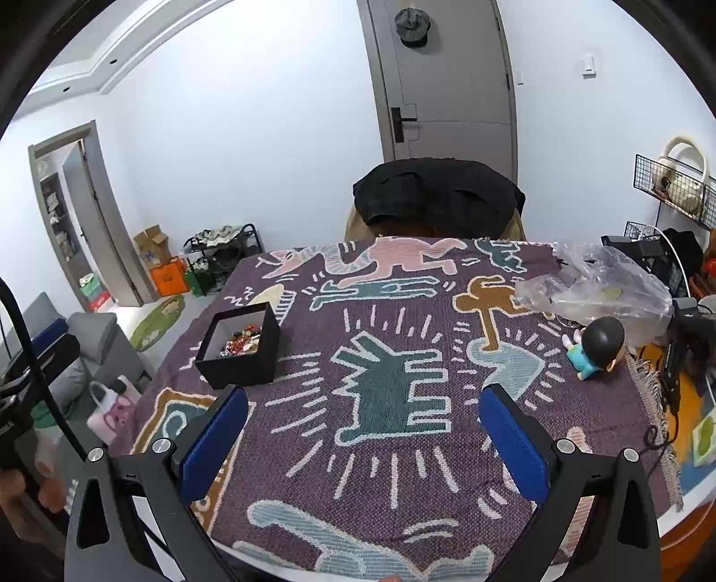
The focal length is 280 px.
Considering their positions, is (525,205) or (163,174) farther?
(163,174)

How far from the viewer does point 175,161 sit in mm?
1624

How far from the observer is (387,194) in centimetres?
72.5

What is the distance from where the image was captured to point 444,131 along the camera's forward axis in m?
1.400

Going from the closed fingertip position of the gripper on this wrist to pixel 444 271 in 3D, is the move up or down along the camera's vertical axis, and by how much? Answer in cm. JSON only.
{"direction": "up", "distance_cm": 10.9}

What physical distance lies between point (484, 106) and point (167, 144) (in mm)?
2358

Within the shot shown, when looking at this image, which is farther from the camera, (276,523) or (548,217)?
(548,217)

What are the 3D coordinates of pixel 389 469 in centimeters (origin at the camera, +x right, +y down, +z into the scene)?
(2.8, 16.4, 24.6)

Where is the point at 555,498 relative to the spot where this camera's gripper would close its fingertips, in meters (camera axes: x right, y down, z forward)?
(0.046, 0.009, -0.087)

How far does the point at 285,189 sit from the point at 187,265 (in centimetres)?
120.8

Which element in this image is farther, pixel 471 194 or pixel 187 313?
pixel 187 313

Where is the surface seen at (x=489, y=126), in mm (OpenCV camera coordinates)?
(797, -1147, 1323)

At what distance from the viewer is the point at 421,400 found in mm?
309

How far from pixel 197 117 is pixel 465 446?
2.357 m

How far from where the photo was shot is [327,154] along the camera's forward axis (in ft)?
5.228

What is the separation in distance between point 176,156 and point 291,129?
3.441 feet

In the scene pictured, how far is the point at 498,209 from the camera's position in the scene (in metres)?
0.640

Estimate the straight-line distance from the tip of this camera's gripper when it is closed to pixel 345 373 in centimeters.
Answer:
23.7

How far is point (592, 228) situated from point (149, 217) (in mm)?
3237

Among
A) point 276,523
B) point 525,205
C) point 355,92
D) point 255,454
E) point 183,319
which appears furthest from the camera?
point 183,319

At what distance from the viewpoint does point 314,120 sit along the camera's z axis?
1446 mm

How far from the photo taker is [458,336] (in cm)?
38.0

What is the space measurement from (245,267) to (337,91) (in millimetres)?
1413

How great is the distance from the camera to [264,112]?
1412mm

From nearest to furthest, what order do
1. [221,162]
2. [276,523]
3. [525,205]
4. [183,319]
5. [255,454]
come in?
1. [276,523]
2. [255,454]
3. [525,205]
4. [221,162]
5. [183,319]

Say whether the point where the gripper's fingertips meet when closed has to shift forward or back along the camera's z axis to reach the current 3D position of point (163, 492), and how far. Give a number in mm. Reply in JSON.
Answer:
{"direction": "back", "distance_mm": 85}

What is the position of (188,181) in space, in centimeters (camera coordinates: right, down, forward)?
(-141.0, -102.3, 173.7)
